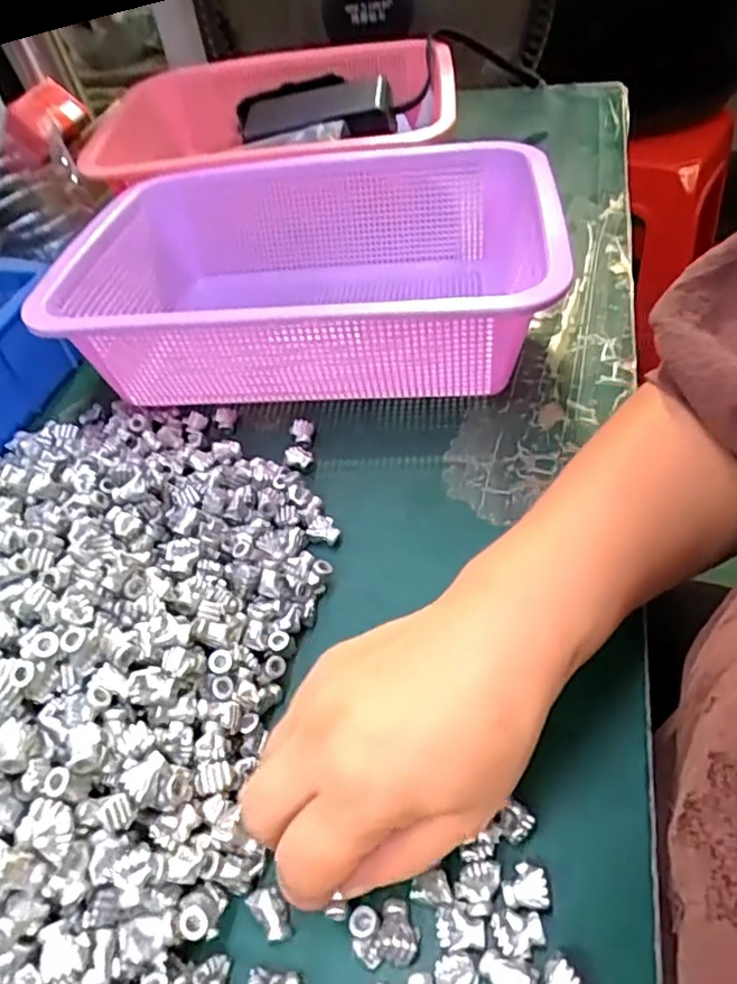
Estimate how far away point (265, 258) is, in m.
0.390
